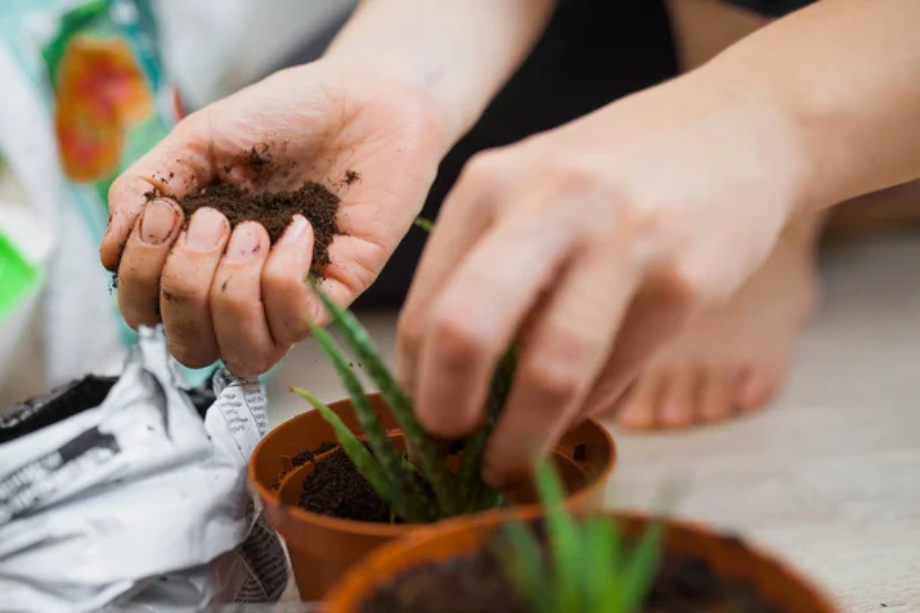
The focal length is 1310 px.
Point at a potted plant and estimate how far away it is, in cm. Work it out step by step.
Position in the image: (376, 475)
Opposite edges: (250, 481), (612, 442)
Size in pixels = sqrt((612 - 250)**2 + (481 - 442)**2) = 364 px
Real size ~ 12.4 cm
Distance = focal length * real size / size in pixels = 1310 * 12.4 / 364 = 44.6 cm
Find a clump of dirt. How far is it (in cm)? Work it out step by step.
Position in the image: (275, 212)
Opposite edges: (180, 198), (338, 226)
Size in pixels = sqrt((338 - 180)**2 + (226 - 198)**2) = 160 px
Real size ~ 6.8 cm
Distance = focal length * real size / size in pixels = 1310 * 6.8 / 160 = 55.7 cm
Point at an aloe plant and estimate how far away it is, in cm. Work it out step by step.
Position in the image: (379, 452)
Opposite edges: (312, 281), (465, 511)
Size in pixels = sqrt((465 - 312)**2 + (511 - 281)**2) = 276 px
Real size ~ 9.2 cm
Distance = focal length * real size / size in pixels = 1310 * 9.2 / 276 = 43.7 cm
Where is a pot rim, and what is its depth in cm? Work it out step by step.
Position in the image: (397, 529)
Opposite edges: (256, 492), (606, 480)
Size in pixels = sqrt((606 - 256)**2 + (492 - 480)**2) = 350 px
Real size ~ 11.1 cm
Distance = focal length * real size / size in pixels = 1310 * 11.1 / 350 = 41.5 cm
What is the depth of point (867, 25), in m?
0.484
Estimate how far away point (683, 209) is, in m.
0.408
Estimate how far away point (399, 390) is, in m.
0.420
